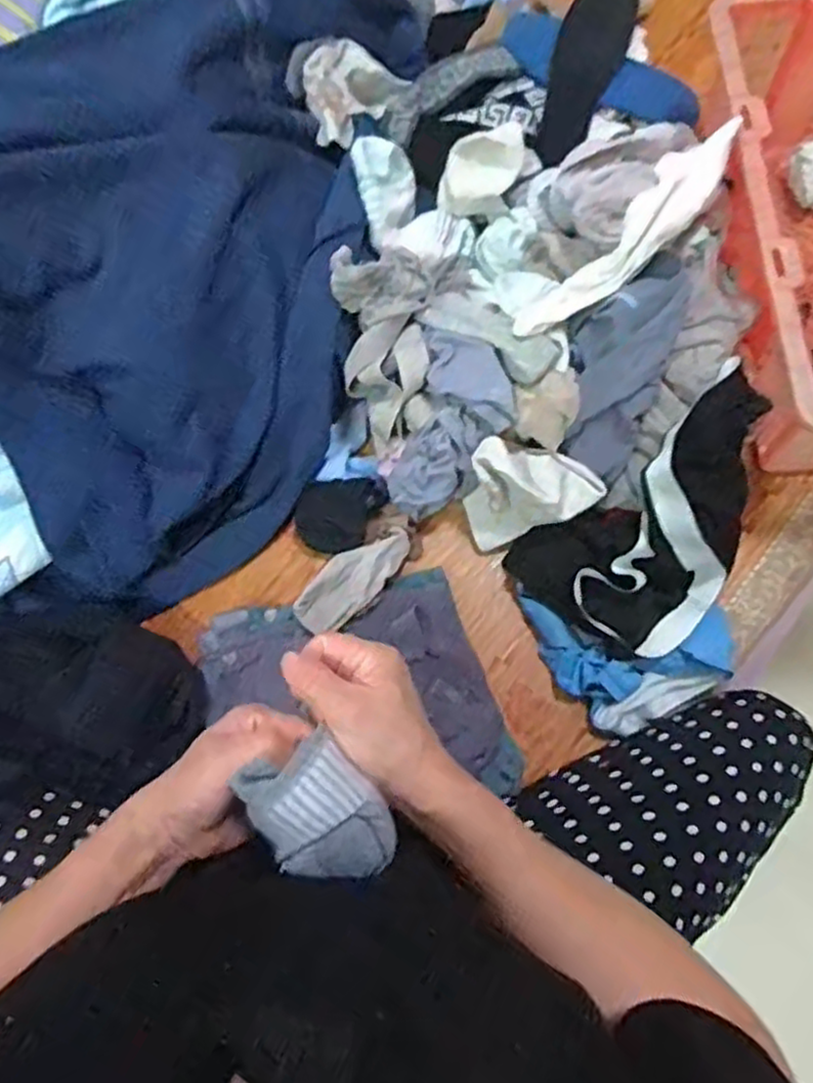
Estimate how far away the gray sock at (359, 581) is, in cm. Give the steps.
Edge pixels: (401, 527), (307, 631)
Actual span ≈ 13.1 cm
Span in pixels = √((401 - 307)² + (631 - 527)²) = 140 px
Focal length ≈ 720 px
Distance = focal length × actual span / span in pixels = 720 × 13.1 / 140 = 67.4 cm
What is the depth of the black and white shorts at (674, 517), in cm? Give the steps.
Edge pixels: (531, 599), (767, 401)
Actual span ≈ 27.6 cm
Span in pixels = √((767 - 531)² + (599 - 401)²) = 308 px
Distance = focal length × actual span / span in pixels = 720 × 27.6 / 308 = 64.5 cm
